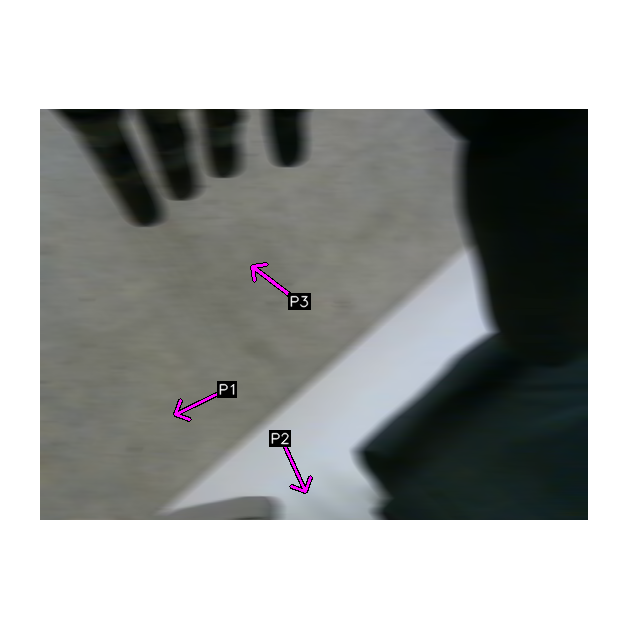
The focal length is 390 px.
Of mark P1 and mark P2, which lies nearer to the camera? Mark P2
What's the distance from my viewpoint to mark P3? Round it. 0.66 m
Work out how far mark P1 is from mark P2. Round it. 0.29 m
